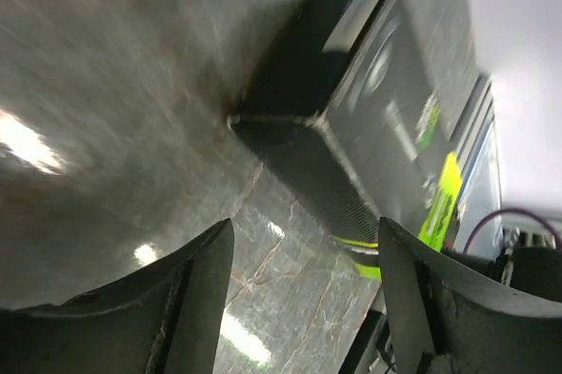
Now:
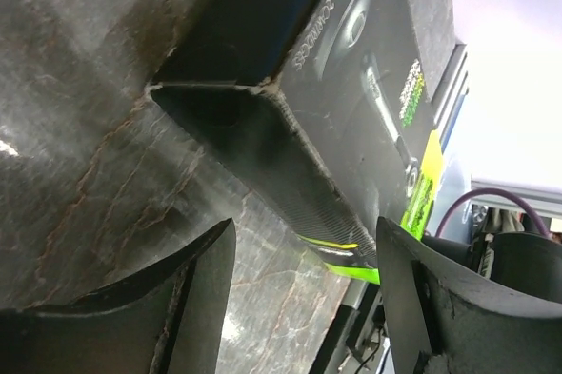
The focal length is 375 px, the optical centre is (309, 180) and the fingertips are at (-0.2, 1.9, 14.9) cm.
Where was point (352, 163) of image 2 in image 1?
[378, 176]
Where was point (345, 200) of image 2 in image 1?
[371, 204]
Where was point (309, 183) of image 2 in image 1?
[343, 190]
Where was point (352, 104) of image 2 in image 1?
[377, 130]
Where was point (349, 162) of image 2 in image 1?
[375, 175]
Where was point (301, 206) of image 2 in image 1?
[337, 210]
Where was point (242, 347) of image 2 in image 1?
[287, 330]
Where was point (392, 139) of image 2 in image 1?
[410, 158]
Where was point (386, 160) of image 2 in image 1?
[405, 175]
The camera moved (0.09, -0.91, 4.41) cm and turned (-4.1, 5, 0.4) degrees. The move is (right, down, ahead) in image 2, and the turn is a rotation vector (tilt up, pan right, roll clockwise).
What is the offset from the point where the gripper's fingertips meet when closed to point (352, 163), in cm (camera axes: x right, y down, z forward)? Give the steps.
In image 1: (378, 176)
Lens distortion: small
Corrected for the turn = (378, 176) rotated by (4.1, -5, -0.4) degrees = (345, 149)
Disparity in y = 149 - 163 = -14 px
Pixels from centre = 149 - 180 = -31 px
Depth = (focal length * move down - pixels from centre * move ahead) / disparity = (375 * (-0.91) - (-31) * 4.41) / (-14) = (-341.25 - (-136.71)) / (-14) = -204.54 / (-14) = 14.6 cm
Right of the camera = (x - centre x) * depth / focal length = (352 - 309) * 14.6 / 375 = 1.7 cm
Down from the camera = (y - centre y) * depth / focal length = (163 - 180) * 14.6 / 375 = -0.7 cm
Offset = (right, down, depth) - fingertips = (1.7, -0.7, 14.6) - (-0.2, 1.9, 14.9) = (1.9, -2.6, -0.3) cm
Between the fingers? no
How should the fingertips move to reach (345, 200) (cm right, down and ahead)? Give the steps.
In image 1: (371, 204)
Lens distortion: small
Corrected for the turn = (371, 204) rotated by (4.1, -5, -0.4) degrees = (338, 177)
Disparity in y = 177 - 200 = -23 px
Pixels from centre = 177 - 180 = -3 px
Depth = (focal length * move down - pixels from centre * move ahead) / disparity = (375 * (-0.91) - (-3) * 4.41) / (-23) = (-341.25 - (-13.23)) / (-23) = -328.02 / (-23) = 14.3 cm
Right of the camera = (x - centre x) * depth / focal length = (345 - 309) * 14.3 / 375 = 1.4 cm
Down from the camera = (y - centre y) * depth / focal length = (200 - 180) * 14.3 / 375 = 0.8 cm
Offset = (right, down, depth) - fingertips = (1.4, 0.8, 14.3) - (-0.2, 1.9, 14.9) = (1.6, -1.1, -0.6) cm
Between the fingers? maybe
